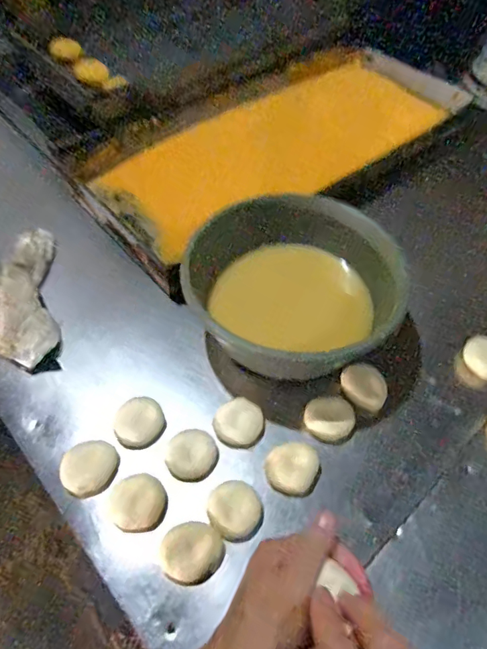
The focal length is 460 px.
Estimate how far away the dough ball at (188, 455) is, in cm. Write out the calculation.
Endpoints: (165, 455), (218, 455)
Physical size ≈ 6.6 cm
Size in the image = 218 - 165 = 53 px
Depth = focal length · physical size / size in the image = 460 · 6.6 / 53 = 57.3 cm
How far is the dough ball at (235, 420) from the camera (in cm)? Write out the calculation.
Endpoints: (212, 422), (264, 422)
Physical size ≈ 6.7 cm
Size in the image = 264 - 212 = 52 px
Depth = focal length · physical size / size in the image = 460 · 6.7 / 52 = 59.3 cm
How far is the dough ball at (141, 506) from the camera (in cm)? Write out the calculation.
Endpoints: (107, 503), (167, 503)
Physical size ≈ 7.0 cm
Size in the image = 167 - 107 = 60 px
Depth = focal length · physical size / size in the image = 460 · 7.0 / 60 = 53.7 cm
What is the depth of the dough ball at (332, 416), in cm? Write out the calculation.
Endpoints: (302, 419), (356, 419)
Physical size ≈ 6.9 cm
Size in the image = 356 - 302 = 54 px
Depth = focal length · physical size / size in the image = 460 · 6.9 / 54 = 58.8 cm
